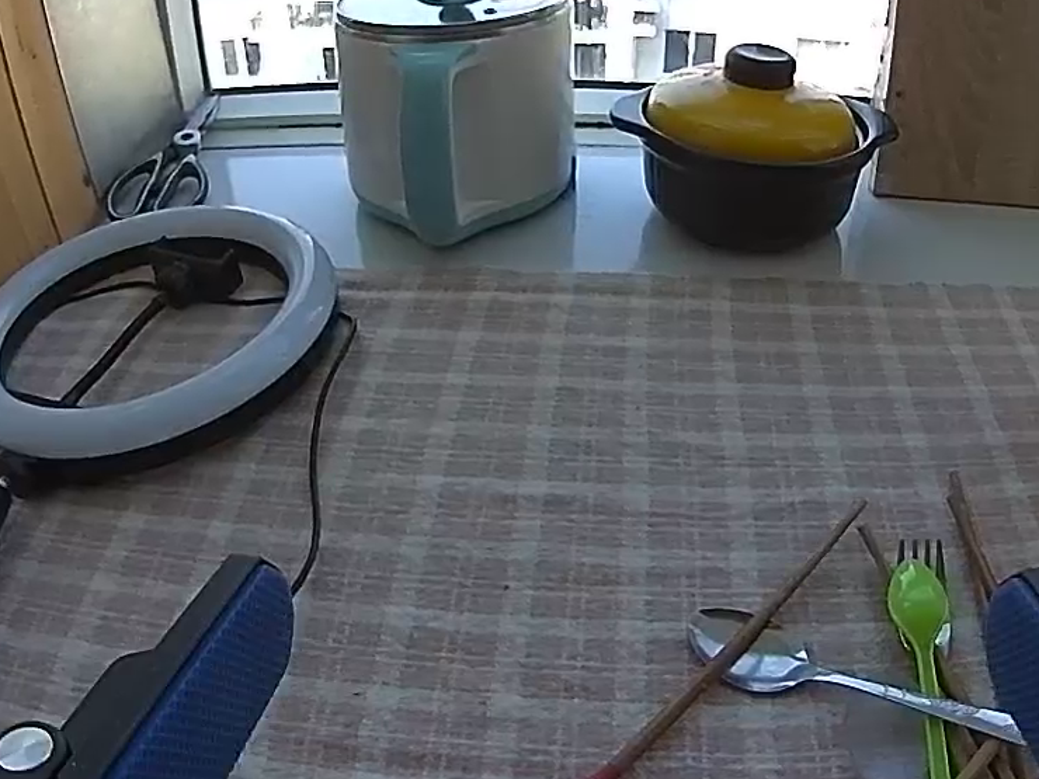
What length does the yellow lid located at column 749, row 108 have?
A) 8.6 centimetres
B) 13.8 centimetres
B) 13.8 centimetres
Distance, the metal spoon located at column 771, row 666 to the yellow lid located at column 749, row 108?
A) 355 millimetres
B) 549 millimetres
A) 355 millimetres
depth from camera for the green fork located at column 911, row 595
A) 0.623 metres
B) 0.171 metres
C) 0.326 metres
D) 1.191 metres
C) 0.326 metres
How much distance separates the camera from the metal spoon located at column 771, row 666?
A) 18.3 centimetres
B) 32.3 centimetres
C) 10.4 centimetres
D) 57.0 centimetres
B) 32.3 centimetres
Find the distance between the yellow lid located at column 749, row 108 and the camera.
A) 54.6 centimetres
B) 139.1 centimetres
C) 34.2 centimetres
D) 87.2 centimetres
A) 54.6 centimetres
